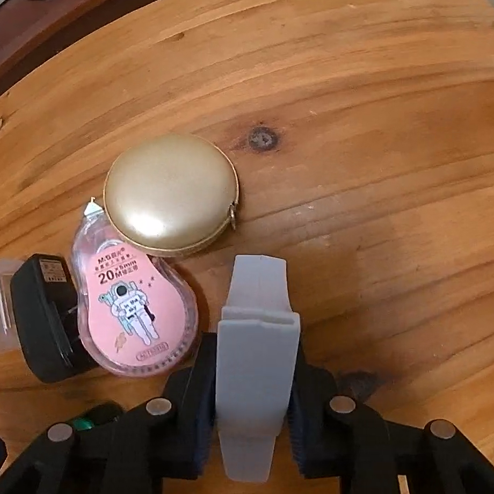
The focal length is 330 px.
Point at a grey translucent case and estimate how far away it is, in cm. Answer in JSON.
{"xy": [254, 350], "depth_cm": 7.7}
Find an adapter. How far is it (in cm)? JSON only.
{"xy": [45, 315], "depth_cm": 12.4}
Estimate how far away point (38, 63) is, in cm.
65.0
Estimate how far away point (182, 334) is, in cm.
11.6
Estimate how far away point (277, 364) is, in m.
0.08
